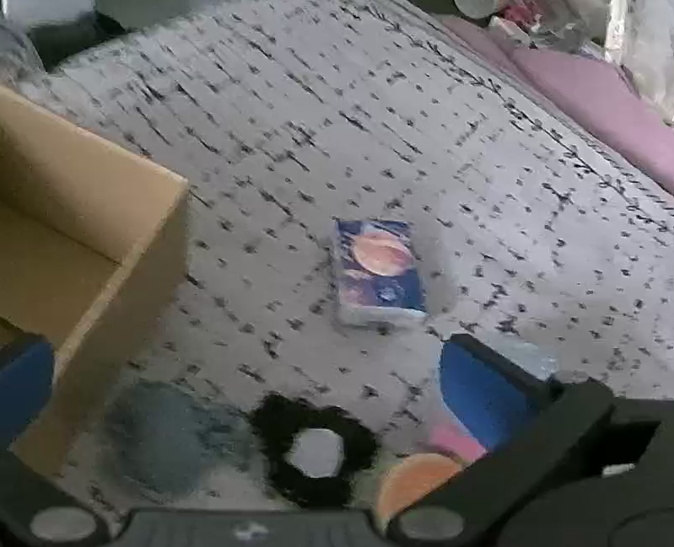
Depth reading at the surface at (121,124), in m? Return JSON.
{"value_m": 0.409}
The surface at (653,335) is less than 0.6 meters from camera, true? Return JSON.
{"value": true}
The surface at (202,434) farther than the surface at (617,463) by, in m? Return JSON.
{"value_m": 0.210}
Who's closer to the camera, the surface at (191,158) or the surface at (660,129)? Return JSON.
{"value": "surface at (191,158)"}
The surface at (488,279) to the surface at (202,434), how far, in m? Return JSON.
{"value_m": 0.222}
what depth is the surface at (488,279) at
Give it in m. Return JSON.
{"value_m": 0.423}
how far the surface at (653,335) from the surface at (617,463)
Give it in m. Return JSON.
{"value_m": 0.394}
